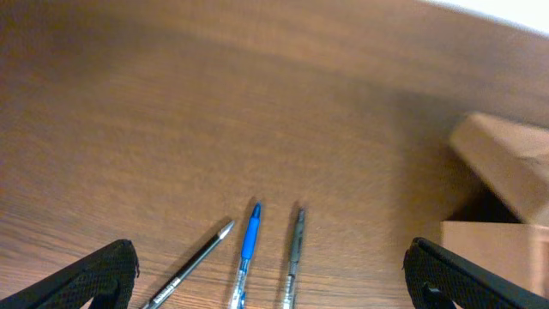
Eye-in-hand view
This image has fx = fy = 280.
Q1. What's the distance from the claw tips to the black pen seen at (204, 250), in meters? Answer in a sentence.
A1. The separation between the fingertips and the black pen seen at (204, 250) measures 0.203 meters.

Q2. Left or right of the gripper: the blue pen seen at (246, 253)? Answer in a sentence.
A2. The lateral correction needed for the blue pen seen at (246, 253) is to the left.

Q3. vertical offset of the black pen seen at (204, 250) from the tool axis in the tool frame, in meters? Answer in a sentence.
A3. For the arm to point straight at the black pen seen at (204, 250), its up/down shift in the gripper frame is 0.134 meters down.

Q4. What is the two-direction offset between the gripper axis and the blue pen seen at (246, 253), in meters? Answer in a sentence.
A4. The sideways and vertical offset from the gripper's axis to the blue pen seen at (246, 253) is 0.028 meters left and 0.138 meters down.

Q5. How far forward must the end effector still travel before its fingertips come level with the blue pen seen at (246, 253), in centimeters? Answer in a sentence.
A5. The approach depth from the fingertips to the blue pen seen at (246, 253) is about 13.5 centimeters.

